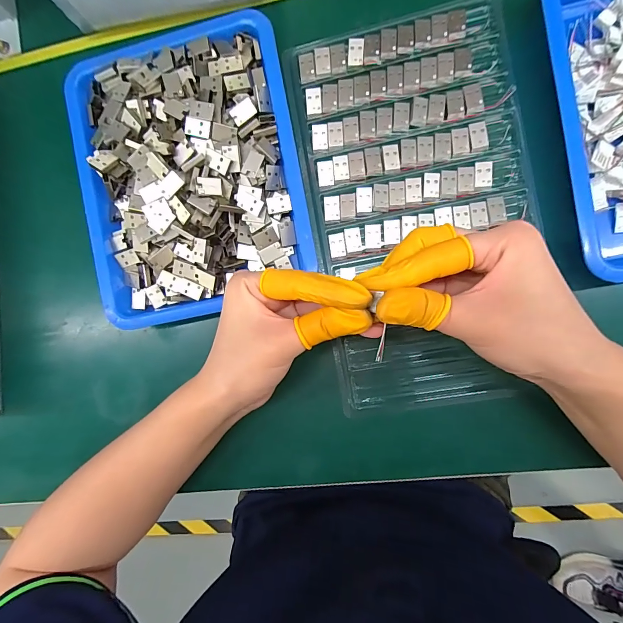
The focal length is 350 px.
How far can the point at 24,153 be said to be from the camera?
330mm

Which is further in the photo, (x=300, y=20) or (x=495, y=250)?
(x=300, y=20)

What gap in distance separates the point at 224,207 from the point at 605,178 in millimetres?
264

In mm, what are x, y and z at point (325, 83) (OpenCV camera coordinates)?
(10, -176, 272)

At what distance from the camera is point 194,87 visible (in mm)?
258

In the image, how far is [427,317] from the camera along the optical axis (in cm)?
17.8

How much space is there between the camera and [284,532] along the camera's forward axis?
1.146ft

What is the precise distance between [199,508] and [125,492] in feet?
3.446

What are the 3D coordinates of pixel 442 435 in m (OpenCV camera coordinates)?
(0.104, 0.100, 0.279)

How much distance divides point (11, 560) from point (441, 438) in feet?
1.082

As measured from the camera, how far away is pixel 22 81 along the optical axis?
32.1cm

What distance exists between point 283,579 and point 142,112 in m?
0.363

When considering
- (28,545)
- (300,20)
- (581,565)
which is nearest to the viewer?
(28,545)

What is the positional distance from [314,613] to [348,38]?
407 mm

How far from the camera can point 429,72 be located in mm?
264

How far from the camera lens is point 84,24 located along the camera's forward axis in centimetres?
29.0

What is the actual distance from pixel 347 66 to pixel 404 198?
11.1cm

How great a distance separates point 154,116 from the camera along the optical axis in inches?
10.20

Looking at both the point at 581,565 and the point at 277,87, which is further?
the point at 581,565

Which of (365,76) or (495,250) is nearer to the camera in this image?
(495,250)

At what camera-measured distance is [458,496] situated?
37.8 centimetres

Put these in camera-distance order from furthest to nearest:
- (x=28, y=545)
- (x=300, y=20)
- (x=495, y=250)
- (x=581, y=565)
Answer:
(x=581, y=565) > (x=300, y=20) > (x=28, y=545) > (x=495, y=250)

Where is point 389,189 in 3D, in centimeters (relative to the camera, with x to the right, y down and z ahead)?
(5.8, -9.2, 26.6)
